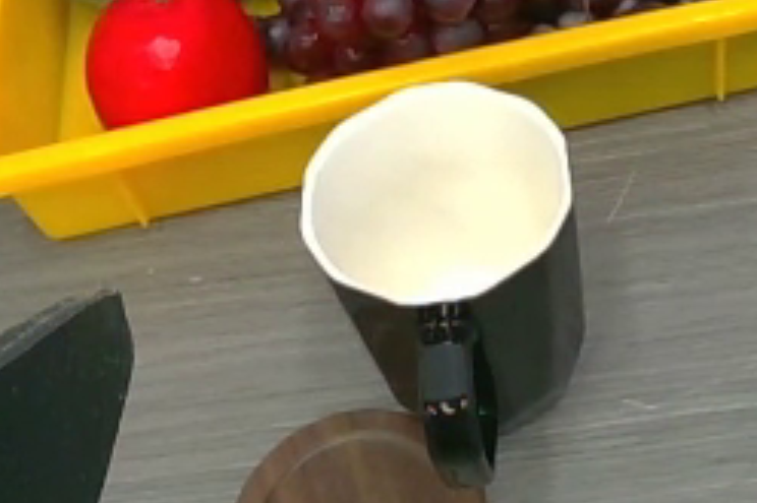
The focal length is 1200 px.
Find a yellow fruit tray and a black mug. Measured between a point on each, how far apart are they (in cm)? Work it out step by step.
Yellow fruit tray: at (129, 178), depth ≈ 48.2 cm
Black mug: at (434, 193), depth ≈ 38.7 cm
Difference across the image ≈ 12.7 cm
Depth difference = 48.2 - 38.7 = 9.5 cm
Distance = sqrt(difference across the image^2 + depth difference^2) = sqrt(12.7^2 + 9.5^2) = 15.9 cm
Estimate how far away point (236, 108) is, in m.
0.462
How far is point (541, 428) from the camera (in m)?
0.426
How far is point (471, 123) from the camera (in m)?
0.381
